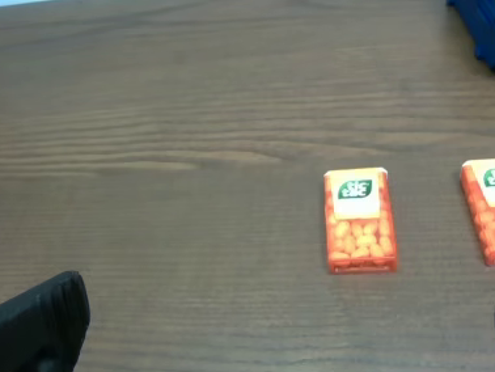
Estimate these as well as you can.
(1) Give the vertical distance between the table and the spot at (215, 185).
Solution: 0.0 inches
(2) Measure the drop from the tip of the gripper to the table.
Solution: 4.7 inches
